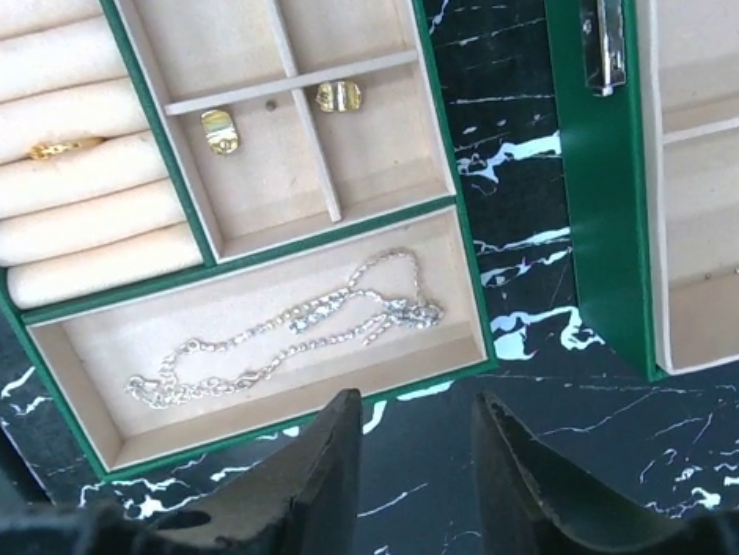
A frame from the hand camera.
**Question:** Is the spot at pixel (153, 186) out past 9 cm from the camera?
A. Yes
B. No
**Answer:** A

**Question:** Guess how far the spot at pixel (665, 14) is from the lens.
A. 6 cm
B. 21 cm
C. 11 cm
D. 42 cm
**Answer:** B

**Question:** From this vantage point, how far off is the spot at pixel (113, 310)?
A. 35 cm
B. 23 cm
C. 53 cm
**Answer:** B

**Question:** Tell me: the spot at pixel (121, 280) or the spot at pixel (593, 330), which is nearer the camera?
A. the spot at pixel (593, 330)
B. the spot at pixel (121, 280)
**Answer:** B

**Question:** How far is the spot at pixel (88, 359) from where the picture was taken?
A. 11 cm
B. 24 cm
C. 16 cm
**Answer:** B

**Question:** What distance is there between the spot at pixel (121, 280) and the spot at pixel (593, 330)?
A. 33 cm
B. 62 cm
C. 18 cm
**Answer:** C

**Question:** i need the depth for the spot at pixel (222, 145)
A. 44 cm
B. 21 cm
C. 64 cm
D. 31 cm
**Answer:** B

